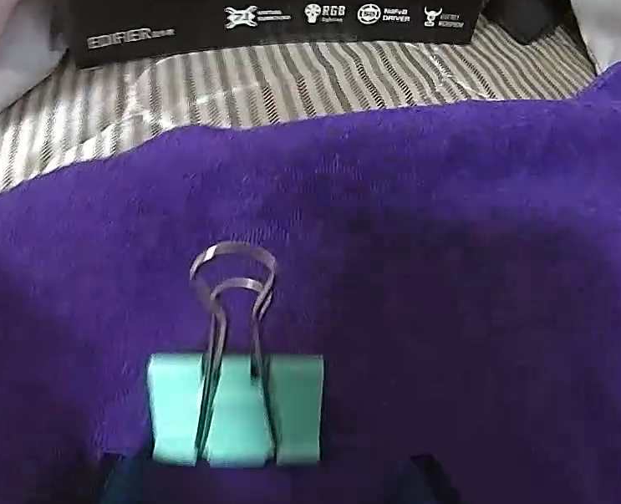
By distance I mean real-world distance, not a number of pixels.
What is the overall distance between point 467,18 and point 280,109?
12.6cm

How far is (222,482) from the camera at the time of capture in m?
0.116

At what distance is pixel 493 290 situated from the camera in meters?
0.158

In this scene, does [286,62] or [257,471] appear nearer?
[257,471]

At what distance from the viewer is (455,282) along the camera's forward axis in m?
0.158

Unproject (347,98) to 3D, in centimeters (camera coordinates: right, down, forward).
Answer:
(1.7, -6.9, 22.2)

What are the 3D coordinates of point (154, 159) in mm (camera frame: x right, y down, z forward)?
(-42, -26, 136)

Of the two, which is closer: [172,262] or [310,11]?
[172,262]

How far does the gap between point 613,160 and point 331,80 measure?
129mm

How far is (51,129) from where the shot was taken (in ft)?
0.649

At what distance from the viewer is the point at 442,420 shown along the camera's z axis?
0.431ft

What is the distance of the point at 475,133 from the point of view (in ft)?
0.537

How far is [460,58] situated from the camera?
25.8 centimetres

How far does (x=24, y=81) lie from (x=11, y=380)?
158mm

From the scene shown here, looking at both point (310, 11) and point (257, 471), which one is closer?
point (257, 471)

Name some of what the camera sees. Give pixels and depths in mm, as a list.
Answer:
- purple towel [403,252]: 162 mm
- teal binder clip [236,413]: 114 mm

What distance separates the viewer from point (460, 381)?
0.455 ft
